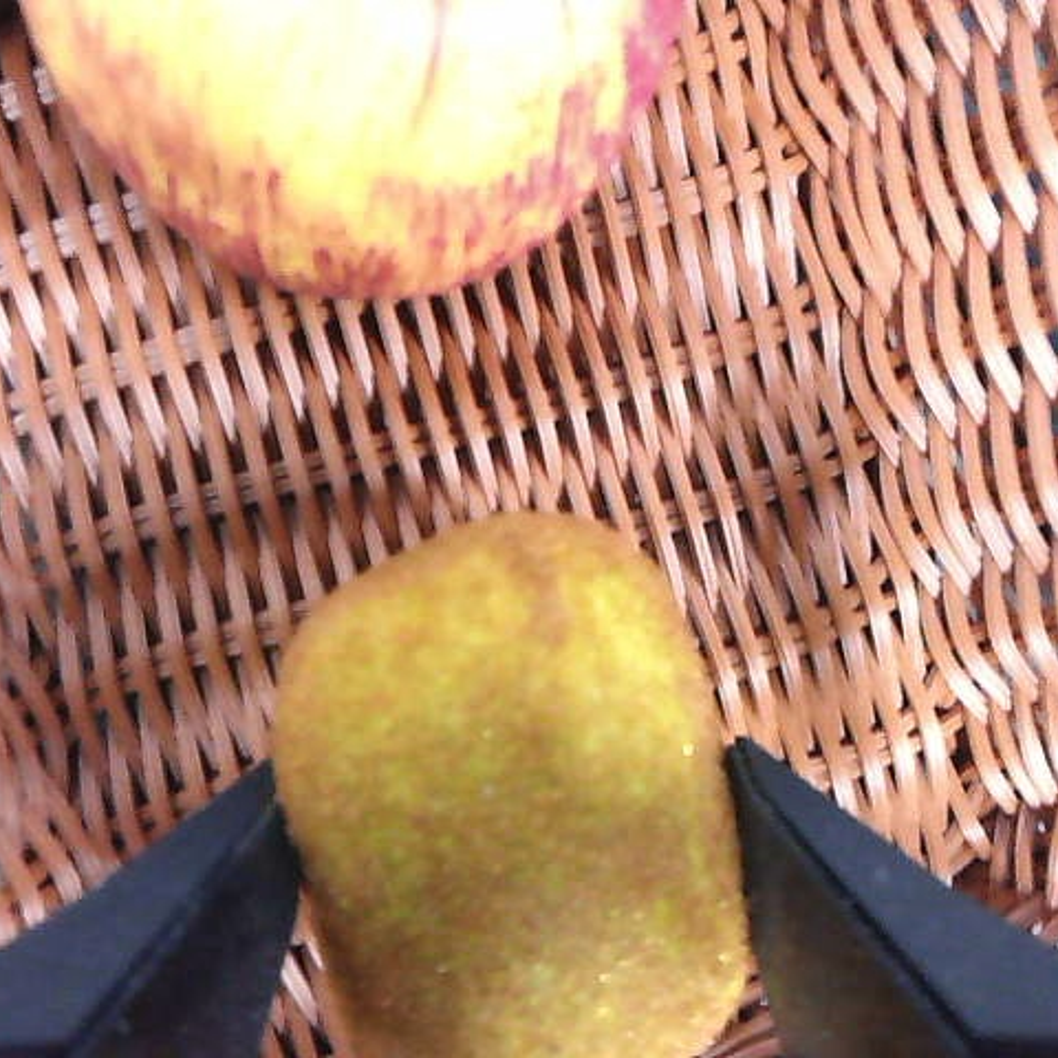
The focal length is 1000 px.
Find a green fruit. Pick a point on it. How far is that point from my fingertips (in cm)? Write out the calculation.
Where the fingertips would meet: pixel (529, 771), depth ≈ 12.3 cm
Green fruit: pixel (497, 728), depth ≈ 9.8 cm
Ahead = object depth − fingertip depth = 9.8 − 12.3 = -2.5 cm
Right of the fingertips ≈ -0.3 cm
Down from the fingertips ≈ -1.0 cm
Distance = √(ahead² + right² + down²) = √((-2.5)² + (-0.3)² + (-1.0)²) = 2.7 cm
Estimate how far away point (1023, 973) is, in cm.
7.4
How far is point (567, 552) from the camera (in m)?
0.107
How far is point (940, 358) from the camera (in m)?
0.141
